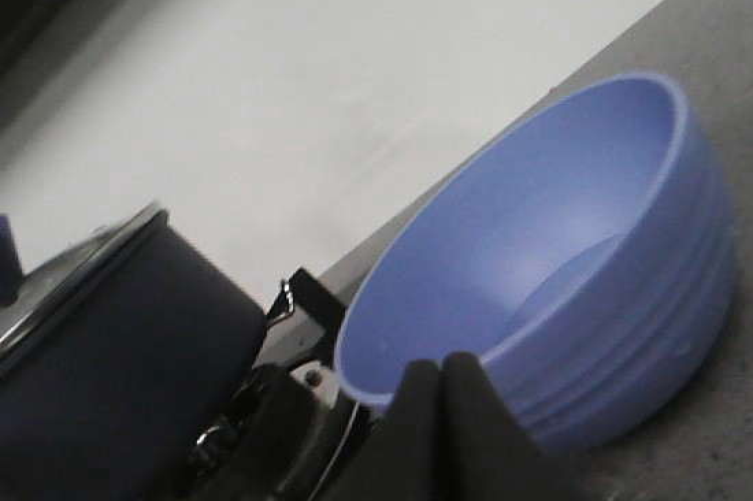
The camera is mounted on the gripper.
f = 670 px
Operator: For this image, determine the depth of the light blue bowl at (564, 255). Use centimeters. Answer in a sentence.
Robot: Seen from the camera, the light blue bowl at (564, 255) lies at a depth of 29.5 centimetres.
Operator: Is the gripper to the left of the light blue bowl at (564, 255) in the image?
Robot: Yes.
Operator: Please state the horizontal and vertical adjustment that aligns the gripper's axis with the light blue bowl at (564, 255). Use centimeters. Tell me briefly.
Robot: Shift 5.5 centimetres right and 4.6 centimetres down.
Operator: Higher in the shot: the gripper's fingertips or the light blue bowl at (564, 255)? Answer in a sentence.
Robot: The light blue bowl at (564, 255) is higher in the shot.
